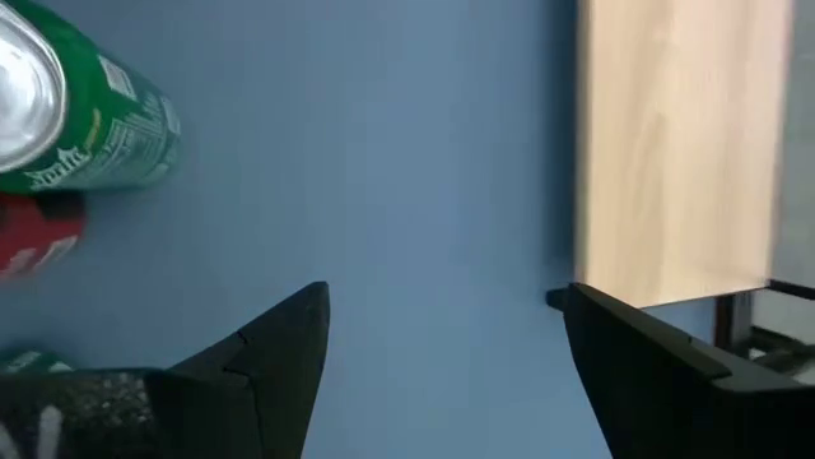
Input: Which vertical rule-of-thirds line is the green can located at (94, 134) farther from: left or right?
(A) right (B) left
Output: A
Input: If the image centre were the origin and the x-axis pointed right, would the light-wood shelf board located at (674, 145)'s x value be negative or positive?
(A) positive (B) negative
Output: A
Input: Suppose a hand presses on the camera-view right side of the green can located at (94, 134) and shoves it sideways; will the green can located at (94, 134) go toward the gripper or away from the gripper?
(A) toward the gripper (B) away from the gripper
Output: B
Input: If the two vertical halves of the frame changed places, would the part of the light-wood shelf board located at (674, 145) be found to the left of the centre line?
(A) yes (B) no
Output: A
